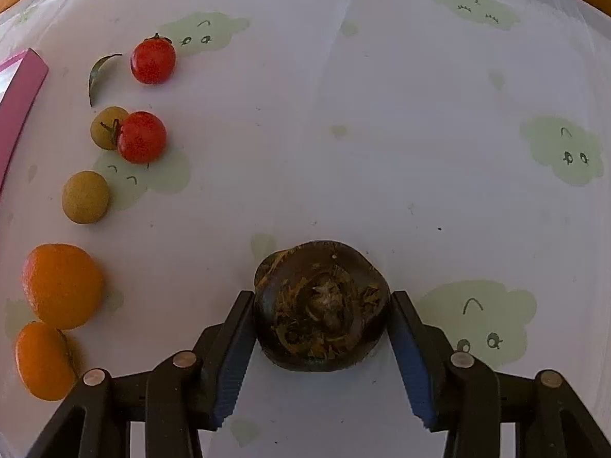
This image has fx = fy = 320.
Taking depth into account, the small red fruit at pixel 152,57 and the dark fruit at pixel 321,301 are 15.9 centimeters apart.
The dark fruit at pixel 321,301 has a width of 4.6 centimeters.
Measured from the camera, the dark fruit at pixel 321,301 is 10.1 centimeters away.
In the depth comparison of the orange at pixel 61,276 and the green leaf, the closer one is the orange.
